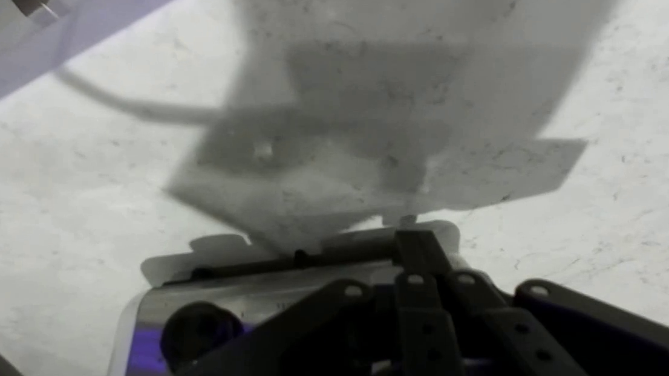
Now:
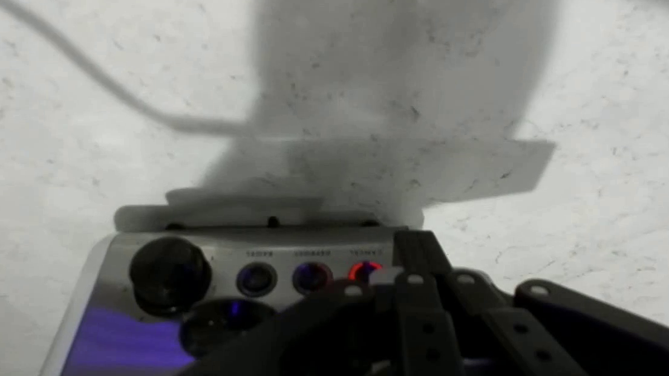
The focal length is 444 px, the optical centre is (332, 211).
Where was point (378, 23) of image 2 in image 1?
[333, 93]
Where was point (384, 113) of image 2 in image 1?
[362, 166]
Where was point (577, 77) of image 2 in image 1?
[564, 101]
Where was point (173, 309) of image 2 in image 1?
out of view
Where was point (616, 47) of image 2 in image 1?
[602, 67]
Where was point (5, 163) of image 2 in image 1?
[17, 260]
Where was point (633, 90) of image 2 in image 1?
[632, 102]
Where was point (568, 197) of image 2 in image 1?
[580, 205]
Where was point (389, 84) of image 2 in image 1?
[360, 141]
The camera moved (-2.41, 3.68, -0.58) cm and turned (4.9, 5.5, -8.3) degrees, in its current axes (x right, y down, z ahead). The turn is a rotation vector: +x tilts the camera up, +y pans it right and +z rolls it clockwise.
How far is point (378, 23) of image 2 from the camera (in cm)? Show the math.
In image 1: (333, 93)
Lens distortion: small
Corrected for the turn = (333, 93) rotated by (-4.9, -5.5, 8.3) degrees = (305, 131)
Disparity in y = 131 − 23 = 108 px
Pixels from centre = 131 − 211 = -80 px
Depth = (focal length × move down − pixels from centre × move ahead) ÷ disparity = (444 × 3.68 − (-80) × (-0.58)) ÷ 108 = (1633.92 − 46.4) ÷ 108 = 1587.52 ÷ 108 = 14.7 cm
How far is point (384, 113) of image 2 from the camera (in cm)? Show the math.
In image 1: (362, 166)
Lens distortion: small
Corrected for the turn = (362, 166) rotated by (-4.9, -5.5, 8.3) degrees = (323, 206)
Disparity in y = 206 − 113 = 93 px
Pixels from centre = 206 − 211 = -5 px
Depth = (focal length × move down − pixels from centre × move ahead) ÷ disparity = (444 × 3.68 − (-5) × (-0.58)) ÷ 93 = (1633.92 − 2.9) ÷ 93 = 1631.02 ÷ 93 = 17.5 cm
